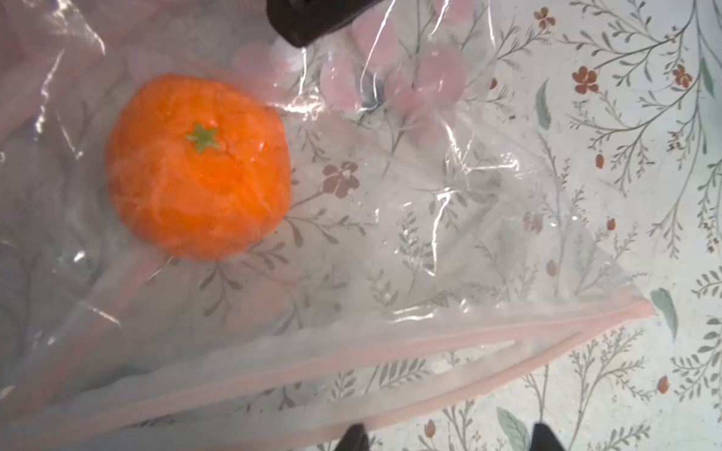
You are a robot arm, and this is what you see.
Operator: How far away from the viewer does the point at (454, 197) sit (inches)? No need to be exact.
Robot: 8 in.
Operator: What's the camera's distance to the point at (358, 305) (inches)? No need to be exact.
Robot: 8 in.
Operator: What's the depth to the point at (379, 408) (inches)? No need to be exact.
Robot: 7 in.
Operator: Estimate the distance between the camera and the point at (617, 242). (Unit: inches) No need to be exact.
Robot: 8 in.
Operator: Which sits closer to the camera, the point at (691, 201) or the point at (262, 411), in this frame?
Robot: The point at (262, 411).
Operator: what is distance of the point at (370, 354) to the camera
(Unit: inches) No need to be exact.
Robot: 7 in.
